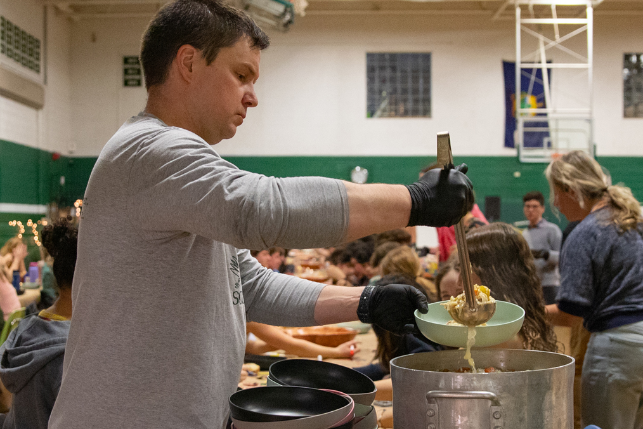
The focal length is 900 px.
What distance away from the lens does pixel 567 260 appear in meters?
3.67

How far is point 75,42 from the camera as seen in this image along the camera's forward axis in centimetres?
1965

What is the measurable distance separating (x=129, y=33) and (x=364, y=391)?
18.8 m

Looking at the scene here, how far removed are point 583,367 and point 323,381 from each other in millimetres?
2237

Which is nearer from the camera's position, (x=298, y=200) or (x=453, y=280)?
(x=298, y=200)

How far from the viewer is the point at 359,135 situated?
19093 mm

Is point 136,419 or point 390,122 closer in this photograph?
point 136,419

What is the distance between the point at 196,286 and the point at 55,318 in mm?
1466

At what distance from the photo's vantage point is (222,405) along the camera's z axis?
1591 millimetres

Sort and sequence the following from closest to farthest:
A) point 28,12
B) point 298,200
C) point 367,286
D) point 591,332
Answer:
1. point 298,200
2. point 367,286
3. point 591,332
4. point 28,12

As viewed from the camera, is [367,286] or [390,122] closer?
[367,286]

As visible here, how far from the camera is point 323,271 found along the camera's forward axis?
9289 millimetres

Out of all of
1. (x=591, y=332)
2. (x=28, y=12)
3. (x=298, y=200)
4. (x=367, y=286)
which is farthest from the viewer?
(x=28, y=12)

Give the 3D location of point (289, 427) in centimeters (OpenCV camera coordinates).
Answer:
(-5, 32, 133)

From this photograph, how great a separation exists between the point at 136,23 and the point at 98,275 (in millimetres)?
18753

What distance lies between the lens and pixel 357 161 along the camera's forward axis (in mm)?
19233

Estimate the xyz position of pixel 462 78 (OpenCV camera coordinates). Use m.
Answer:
(2.95, -2.84, 19.30)

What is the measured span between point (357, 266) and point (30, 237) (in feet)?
24.7

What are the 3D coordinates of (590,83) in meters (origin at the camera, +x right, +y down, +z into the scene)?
(4.38, -2.11, 15.01)

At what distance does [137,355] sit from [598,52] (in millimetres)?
19166

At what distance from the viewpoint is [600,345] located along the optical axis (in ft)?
11.7

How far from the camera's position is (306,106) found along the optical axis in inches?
754

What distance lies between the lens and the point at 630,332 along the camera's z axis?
3509 millimetres
